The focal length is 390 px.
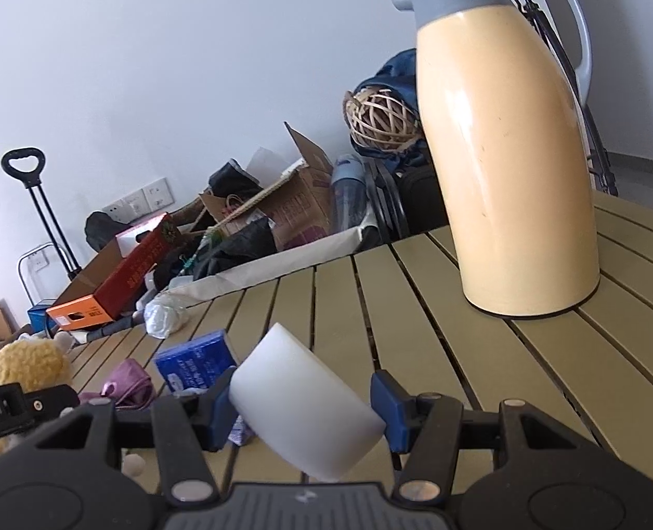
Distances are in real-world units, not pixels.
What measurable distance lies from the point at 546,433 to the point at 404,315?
304mm

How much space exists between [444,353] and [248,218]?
0.587 meters

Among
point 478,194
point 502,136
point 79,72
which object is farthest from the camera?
point 79,72

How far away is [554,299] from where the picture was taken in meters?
0.278

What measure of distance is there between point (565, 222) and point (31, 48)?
1606mm

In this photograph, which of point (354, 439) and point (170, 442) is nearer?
point (170, 442)

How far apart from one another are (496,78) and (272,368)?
250 millimetres

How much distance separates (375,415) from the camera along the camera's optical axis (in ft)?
0.355

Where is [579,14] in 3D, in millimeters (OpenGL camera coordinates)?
(195, 194, -200)

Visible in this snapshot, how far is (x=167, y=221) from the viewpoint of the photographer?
91.5 cm

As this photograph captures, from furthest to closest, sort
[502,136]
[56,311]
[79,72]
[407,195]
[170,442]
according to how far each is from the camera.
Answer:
1. [79,72]
2. [56,311]
3. [407,195]
4. [502,136]
5. [170,442]

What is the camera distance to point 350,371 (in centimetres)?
32.1

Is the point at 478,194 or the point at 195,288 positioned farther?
the point at 195,288

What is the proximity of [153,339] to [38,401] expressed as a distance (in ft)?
1.463

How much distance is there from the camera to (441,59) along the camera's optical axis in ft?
0.851

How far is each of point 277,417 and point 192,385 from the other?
0.272 m

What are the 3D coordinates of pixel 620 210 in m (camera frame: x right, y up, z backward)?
(0.398, 0.080, -0.408)

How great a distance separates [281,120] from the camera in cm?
108.4

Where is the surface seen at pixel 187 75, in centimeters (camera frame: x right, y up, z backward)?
(-41.5, 58.7, -102.8)

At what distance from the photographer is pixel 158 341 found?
54.0cm

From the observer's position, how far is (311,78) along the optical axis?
3.423 feet

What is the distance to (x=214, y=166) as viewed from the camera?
3.686 feet

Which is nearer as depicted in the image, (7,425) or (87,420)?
(87,420)
